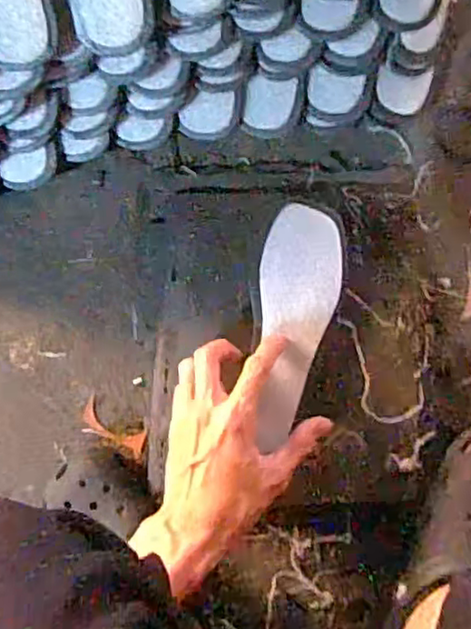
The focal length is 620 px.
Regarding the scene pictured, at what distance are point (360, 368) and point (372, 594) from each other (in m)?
0.189

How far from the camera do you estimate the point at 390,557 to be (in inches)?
22.90

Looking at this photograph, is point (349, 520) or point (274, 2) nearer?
point (274, 2)

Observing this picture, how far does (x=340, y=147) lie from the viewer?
618 millimetres

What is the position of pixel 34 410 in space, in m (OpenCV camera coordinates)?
(-0.192, 0.089, 0.602)

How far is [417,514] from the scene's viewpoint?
0.584 m

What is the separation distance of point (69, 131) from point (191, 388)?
25.9cm

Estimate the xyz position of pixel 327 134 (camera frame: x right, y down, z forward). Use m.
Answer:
(0.093, -0.184, 0.614)

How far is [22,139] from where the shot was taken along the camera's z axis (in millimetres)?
538

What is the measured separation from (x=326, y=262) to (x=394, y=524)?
23.6 cm

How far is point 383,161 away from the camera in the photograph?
2.027 feet

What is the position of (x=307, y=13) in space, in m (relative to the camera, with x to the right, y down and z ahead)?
(0.063, -0.262, 0.511)

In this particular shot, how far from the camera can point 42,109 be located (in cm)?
51.5

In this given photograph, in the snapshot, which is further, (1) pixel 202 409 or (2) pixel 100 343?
(2) pixel 100 343

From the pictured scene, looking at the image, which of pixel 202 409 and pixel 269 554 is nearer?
pixel 202 409

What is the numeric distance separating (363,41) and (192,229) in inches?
9.59

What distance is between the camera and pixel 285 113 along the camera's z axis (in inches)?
23.52

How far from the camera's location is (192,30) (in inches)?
19.23

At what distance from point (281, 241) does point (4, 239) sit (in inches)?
10.70

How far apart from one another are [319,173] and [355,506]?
316 mm

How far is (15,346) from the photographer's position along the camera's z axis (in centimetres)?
60.9
